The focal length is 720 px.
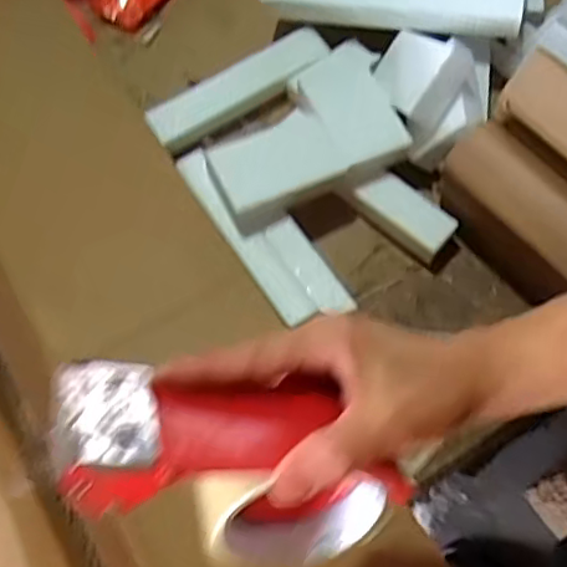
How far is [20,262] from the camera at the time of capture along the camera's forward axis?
2.146 feet

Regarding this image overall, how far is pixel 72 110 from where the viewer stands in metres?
0.702

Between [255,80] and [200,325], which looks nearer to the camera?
[200,325]

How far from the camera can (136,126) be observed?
27.35 inches

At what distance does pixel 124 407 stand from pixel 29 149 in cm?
45.9

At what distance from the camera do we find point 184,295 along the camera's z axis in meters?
0.641

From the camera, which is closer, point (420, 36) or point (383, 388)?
point (383, 388)

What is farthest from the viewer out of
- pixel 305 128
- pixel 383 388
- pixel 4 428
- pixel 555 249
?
pixel 305 128

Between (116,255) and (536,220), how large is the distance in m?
0.368

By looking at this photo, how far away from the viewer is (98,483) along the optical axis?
0.290 m

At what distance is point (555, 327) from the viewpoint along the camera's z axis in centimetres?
35.2

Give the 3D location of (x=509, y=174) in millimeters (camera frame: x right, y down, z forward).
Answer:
(189, -91, 600)

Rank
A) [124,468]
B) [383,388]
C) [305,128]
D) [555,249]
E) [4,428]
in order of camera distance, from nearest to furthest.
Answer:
[124,468], [383,388], [4,428], [555,249], [305,128]

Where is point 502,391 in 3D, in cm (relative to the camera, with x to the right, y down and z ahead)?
(10.7, 5.3, 35.4)

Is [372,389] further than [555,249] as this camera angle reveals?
No

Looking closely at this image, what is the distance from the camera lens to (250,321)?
2.034 feet

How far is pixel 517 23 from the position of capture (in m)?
0.715

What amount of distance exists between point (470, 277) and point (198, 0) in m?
0.428

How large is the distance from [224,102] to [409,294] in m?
0.260

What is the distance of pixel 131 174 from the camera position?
0.685 m

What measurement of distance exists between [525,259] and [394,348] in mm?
337

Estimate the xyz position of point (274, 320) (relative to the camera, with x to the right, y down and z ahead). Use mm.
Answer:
(-8, 31, 619)

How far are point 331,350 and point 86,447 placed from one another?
0.375 ft
